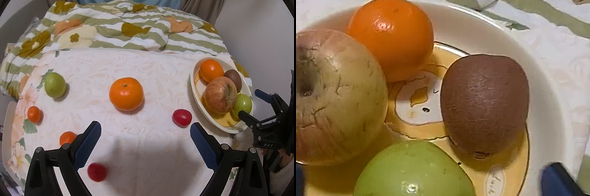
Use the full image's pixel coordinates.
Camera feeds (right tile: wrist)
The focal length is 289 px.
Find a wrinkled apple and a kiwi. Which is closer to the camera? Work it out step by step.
Wrinkled apple: pixel (319, 96), depth: about 12.2 cm
Kiwi: pixel (486, 105), depth: about 14.9 cm
Compare the depths: 12.2 < 14.9
Closer: wrinkled apple
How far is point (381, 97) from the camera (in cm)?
13.7
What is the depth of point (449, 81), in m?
0.166
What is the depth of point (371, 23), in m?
0.174
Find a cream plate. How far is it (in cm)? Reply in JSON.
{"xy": [544, 109], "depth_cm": 16.8}
